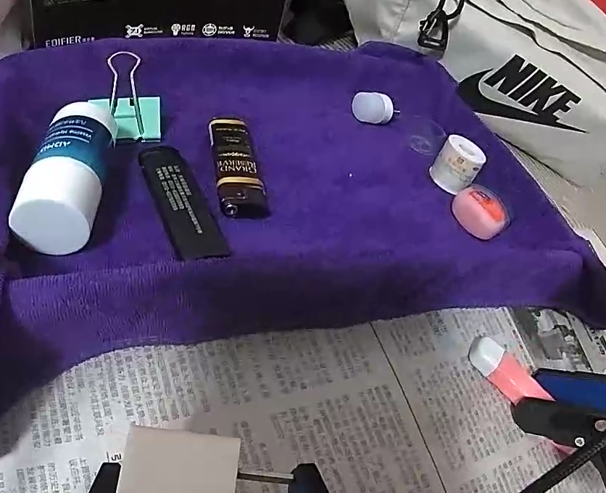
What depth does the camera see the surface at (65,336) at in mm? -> 136 mm
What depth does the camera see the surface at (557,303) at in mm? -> 254 mm
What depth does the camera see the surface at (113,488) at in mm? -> 85 mm
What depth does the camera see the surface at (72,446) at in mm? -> 125 mm
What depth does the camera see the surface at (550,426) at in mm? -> 171 mm
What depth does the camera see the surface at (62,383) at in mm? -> 139 mm
